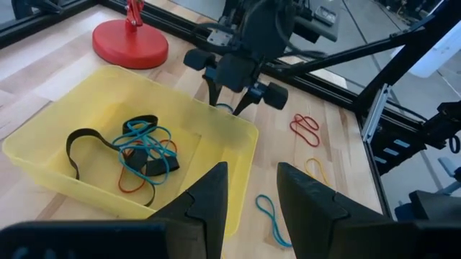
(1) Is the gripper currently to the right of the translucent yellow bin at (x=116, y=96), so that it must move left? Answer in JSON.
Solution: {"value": true}
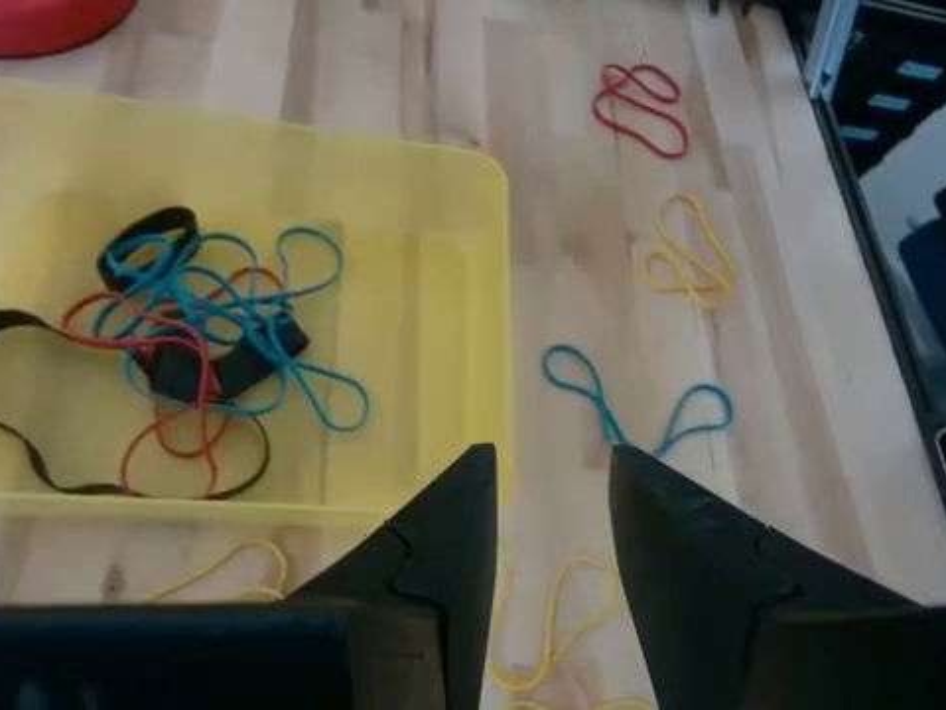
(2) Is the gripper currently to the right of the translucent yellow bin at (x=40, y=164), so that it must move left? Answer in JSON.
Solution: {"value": true}
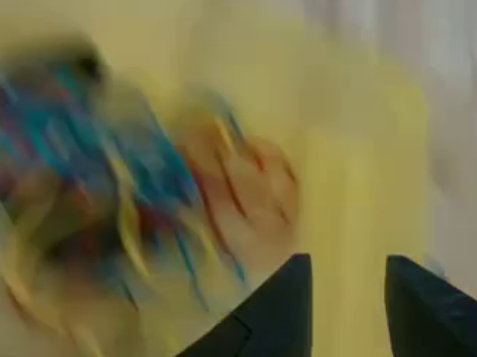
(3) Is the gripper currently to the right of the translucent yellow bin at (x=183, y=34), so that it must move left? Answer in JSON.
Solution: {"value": true}
